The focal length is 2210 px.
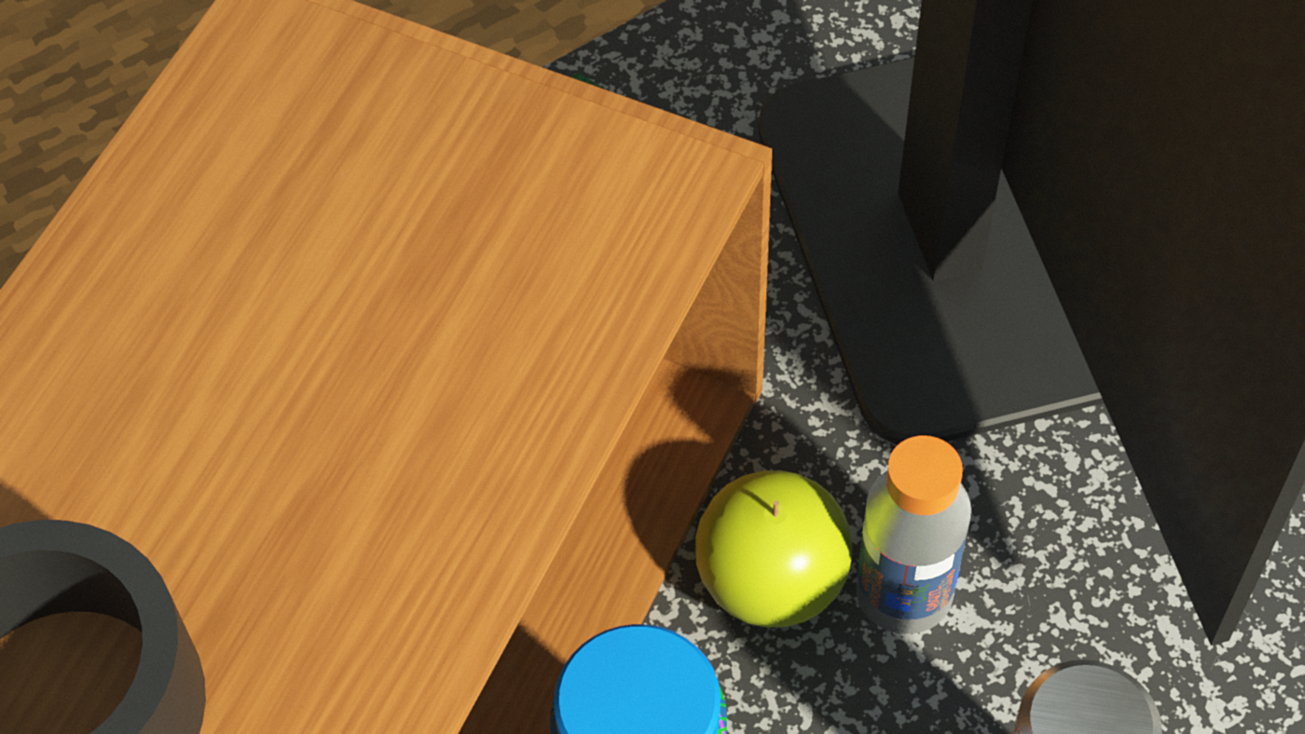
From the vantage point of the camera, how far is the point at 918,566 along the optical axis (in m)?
0.929

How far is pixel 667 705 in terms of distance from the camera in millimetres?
807

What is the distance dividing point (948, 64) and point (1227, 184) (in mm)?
224

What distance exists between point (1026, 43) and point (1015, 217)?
0.171m

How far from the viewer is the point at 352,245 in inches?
34.41

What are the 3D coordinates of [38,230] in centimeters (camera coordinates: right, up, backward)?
(-53.0, 11.8, -191.2)

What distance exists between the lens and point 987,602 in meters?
0.992

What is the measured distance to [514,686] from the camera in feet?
3.174

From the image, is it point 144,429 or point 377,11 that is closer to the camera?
point 144,429

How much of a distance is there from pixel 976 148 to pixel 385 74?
26.5 cm

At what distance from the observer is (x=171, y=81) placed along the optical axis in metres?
0.920

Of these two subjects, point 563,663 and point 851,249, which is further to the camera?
point 851,249

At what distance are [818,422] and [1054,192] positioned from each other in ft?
0.556

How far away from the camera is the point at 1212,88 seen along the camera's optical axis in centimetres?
75.2

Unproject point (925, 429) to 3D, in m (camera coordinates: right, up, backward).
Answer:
(0.127, -0.029, -1.029)

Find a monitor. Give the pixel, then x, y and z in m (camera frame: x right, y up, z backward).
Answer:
[1119,224], at (0.184, 0.056, -0.874)

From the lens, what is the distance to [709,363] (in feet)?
3.410

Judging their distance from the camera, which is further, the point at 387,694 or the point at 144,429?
the point at 144,429
